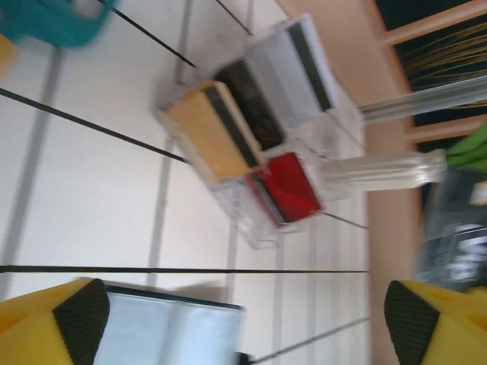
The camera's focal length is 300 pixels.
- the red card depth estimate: 31.6 cm.
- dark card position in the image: (x=247, y=103)
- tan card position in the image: (x=209, y=129)
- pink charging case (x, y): No pink charging case in view.
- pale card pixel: (x=293, y=64)
